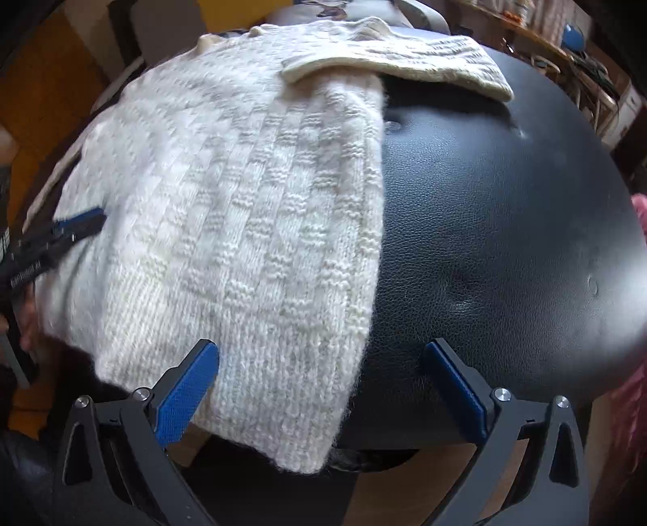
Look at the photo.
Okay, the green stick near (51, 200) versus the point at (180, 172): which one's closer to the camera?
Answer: The camera can't see the green stick from here.
Find the bare leather and give the pixel.
Answer: (505, 223)
